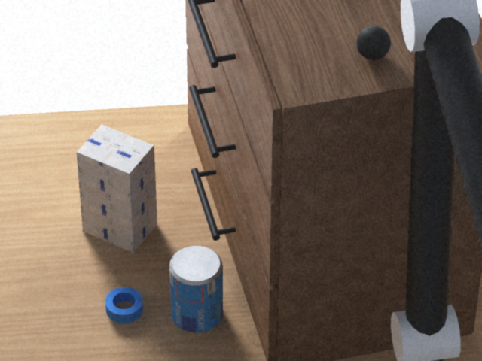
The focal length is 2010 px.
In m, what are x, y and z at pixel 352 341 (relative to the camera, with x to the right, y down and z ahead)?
(0.155, 0.223, 2.794)

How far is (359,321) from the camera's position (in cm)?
276.8

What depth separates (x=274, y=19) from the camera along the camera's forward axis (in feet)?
8.404

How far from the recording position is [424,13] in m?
2.283

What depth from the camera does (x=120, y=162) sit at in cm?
285.8

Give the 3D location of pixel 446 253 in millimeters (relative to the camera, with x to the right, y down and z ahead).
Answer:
(257, 92, 2512)

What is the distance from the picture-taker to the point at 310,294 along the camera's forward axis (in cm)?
270.2

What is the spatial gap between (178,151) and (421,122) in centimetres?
78.7

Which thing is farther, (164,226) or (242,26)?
(164,226)

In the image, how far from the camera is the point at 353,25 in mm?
2554

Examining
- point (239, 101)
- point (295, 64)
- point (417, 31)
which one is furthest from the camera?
point (239, 101)

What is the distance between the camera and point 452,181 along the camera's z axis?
2446mm

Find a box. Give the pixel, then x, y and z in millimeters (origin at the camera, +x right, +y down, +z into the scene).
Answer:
[117, 188], at (-176, 11, 2876)

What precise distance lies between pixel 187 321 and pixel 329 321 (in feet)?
0.692

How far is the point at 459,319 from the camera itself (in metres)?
2.819

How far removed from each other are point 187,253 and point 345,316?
9.42 inches

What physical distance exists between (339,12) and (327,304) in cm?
41.4

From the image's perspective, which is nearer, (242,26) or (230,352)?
(242,26)
